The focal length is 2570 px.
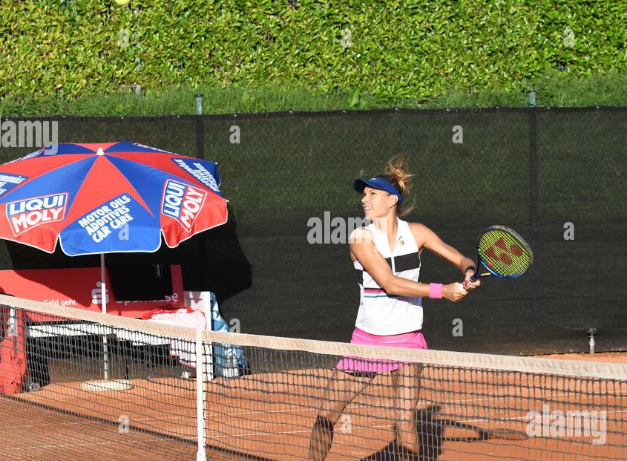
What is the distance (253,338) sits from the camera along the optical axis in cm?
1284

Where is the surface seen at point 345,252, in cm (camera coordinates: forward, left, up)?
(2287, -28, -20)

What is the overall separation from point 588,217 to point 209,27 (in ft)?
30.3

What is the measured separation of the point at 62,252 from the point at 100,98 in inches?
281

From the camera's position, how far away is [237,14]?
106 feet

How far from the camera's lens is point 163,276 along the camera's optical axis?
22219 mm

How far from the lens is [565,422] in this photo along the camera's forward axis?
16.9m

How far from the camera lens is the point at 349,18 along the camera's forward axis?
108ft

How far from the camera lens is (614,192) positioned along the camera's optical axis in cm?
2402

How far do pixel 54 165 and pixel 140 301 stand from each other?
2.15 m

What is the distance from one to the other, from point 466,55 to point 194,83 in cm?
434

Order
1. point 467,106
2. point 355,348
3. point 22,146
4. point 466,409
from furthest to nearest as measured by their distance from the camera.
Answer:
point 467,106 > point 22,146 > point 466,409 > point 355,348

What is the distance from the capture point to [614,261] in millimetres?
23948

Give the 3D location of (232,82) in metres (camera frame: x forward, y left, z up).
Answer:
(32.08, 1.01, 1.84)

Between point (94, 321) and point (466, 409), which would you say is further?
point (466, 409)

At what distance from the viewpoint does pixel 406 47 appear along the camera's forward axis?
110 ft

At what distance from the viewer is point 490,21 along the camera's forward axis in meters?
34.6

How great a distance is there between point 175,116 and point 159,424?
5.47 m

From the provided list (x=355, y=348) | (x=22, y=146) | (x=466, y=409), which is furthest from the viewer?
(x=22, y=146)

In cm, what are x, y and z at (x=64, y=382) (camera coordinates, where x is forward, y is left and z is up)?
(1995, 193, -118)

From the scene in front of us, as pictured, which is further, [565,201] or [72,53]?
[72,53]

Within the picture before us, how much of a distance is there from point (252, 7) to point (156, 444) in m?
16.4
